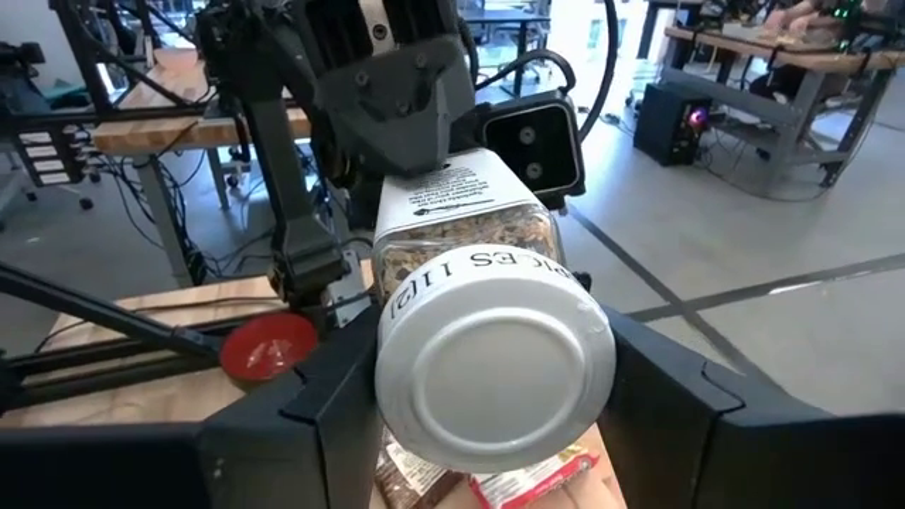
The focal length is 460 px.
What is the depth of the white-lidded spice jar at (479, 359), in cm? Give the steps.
Actual size ≈ 4.3 cm
Edges: (378, 359), (614, 359)
Size in the image = 614 - 378 = 236 px
Depth = focal length · actual size / size in the image = 460 · 4.3 / 236 = 8.4 cm
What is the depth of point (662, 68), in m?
3.57
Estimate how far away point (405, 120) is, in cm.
15.6
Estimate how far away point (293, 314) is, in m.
0.60
